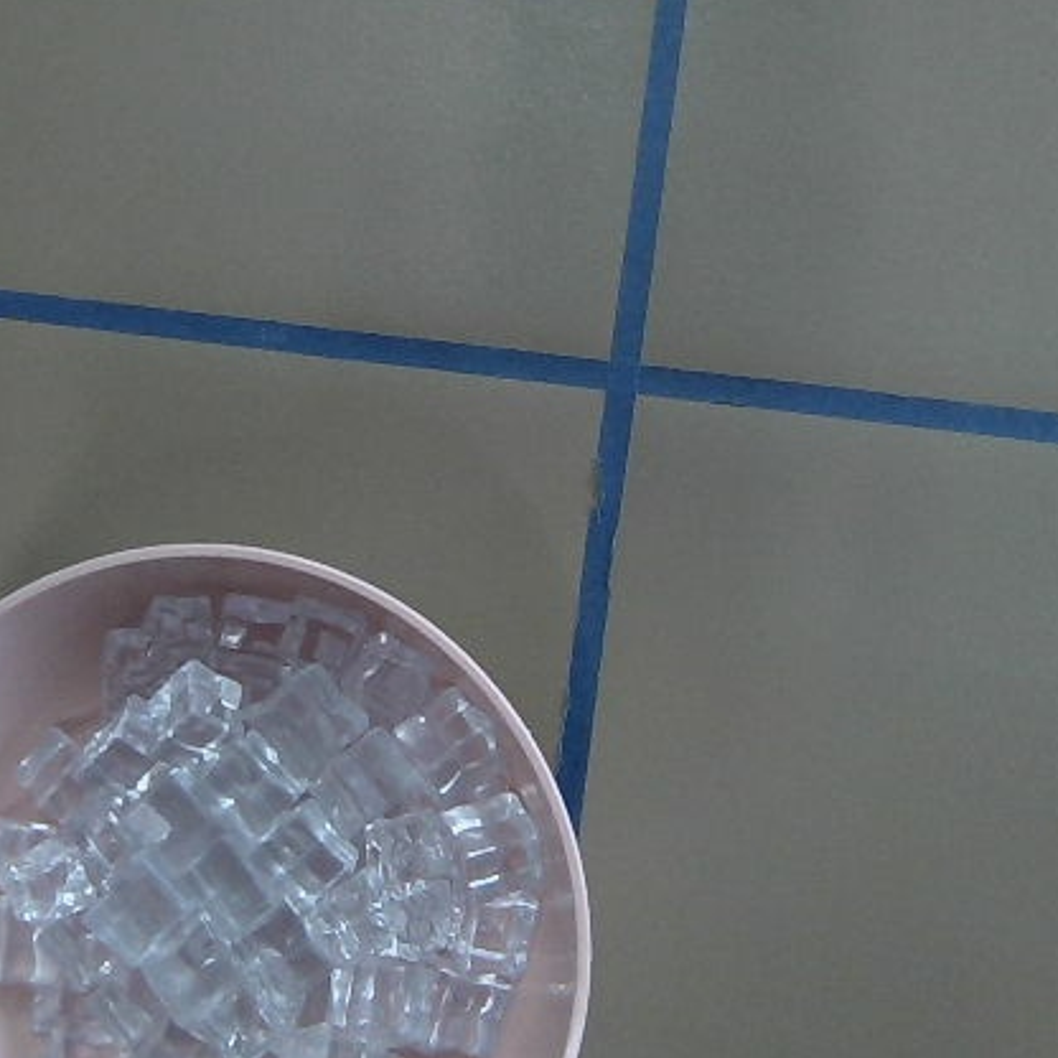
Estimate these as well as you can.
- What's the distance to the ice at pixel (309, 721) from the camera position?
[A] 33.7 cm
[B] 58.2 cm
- A
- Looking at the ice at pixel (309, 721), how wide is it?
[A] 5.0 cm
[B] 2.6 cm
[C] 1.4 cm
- B
